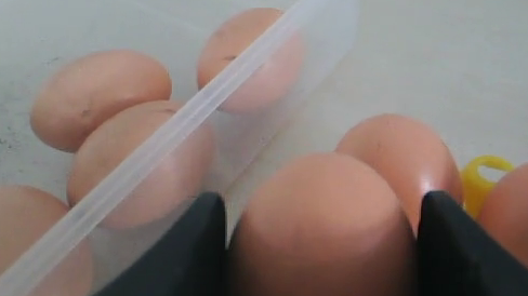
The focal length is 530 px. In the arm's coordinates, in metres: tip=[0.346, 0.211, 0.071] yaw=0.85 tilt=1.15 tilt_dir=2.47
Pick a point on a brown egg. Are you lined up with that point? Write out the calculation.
Brown egg: pixel (318, 284)
Where the gripper would land if lowered vertically: (323, 230)
Gap right in the image ~ 0.001 m
Gap up in the image ~ -0.021 m
Image right, in the arm's axes = (cos(yaw), sin(yaw)) = (cos(0.85), sin(0.85)) = (0.660, 0.751)
Image up, in the arm's axes = (-sin(yaw), cos(yaw)) = (-0.751, 0.660)
Move = gap right * image right + gap up * image up = 0.001 * (0.660, 0.751) + (-0.021) * (-0.751, 0.660) = (0.016, -0.013) m
New position = tip + move = (0.346, 0.211) + (0.016, -0.013) = (0.362, 0.198) m
Length of the move = sqrt(0.016**2 + (-0.013)**2) = 0.021 m
Lined up (within 0.02 m)? 0.021 >= 0.02, so no
